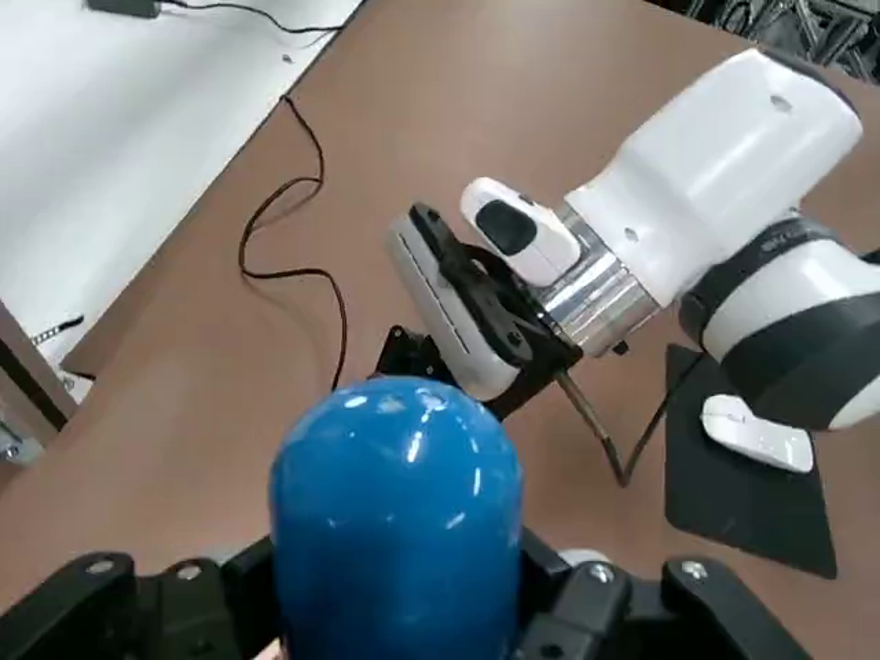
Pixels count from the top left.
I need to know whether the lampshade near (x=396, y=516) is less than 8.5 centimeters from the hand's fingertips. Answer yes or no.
Yes.
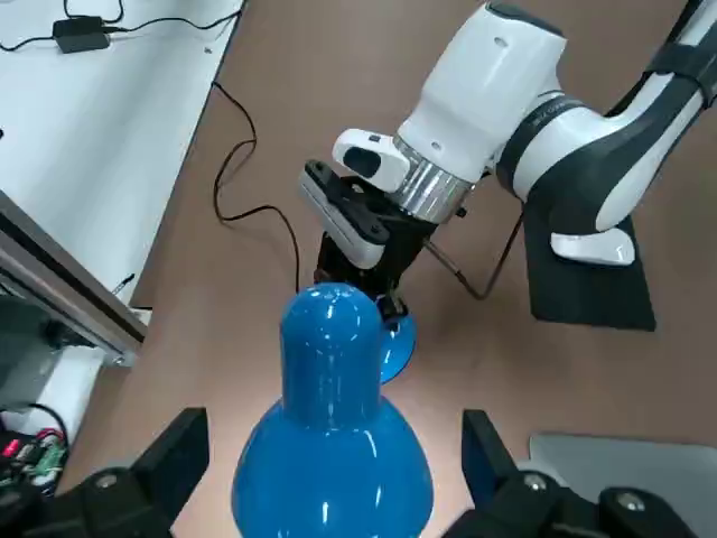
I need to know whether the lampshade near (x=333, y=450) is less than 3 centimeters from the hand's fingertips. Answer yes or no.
Yes.
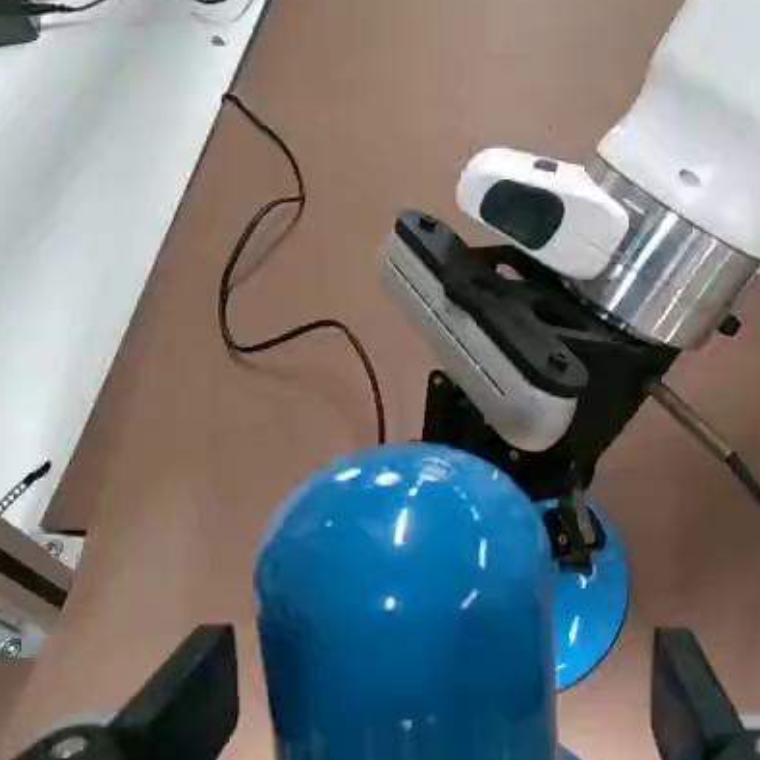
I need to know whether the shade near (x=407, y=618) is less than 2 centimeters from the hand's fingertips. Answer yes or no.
No.
